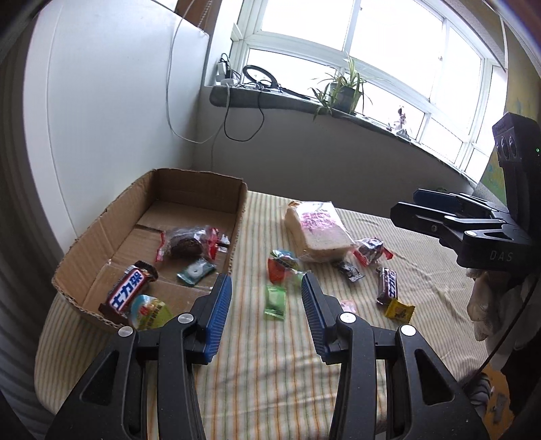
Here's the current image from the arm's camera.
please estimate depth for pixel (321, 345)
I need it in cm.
It's 7 cm away.

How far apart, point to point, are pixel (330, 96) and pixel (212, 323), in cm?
It's about 76 cm.

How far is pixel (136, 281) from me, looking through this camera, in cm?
That's 18 cm.

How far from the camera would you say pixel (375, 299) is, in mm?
258 mm or so.

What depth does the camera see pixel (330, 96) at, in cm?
I'd estimate 60 cm.

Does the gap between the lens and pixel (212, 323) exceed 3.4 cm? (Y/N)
Y

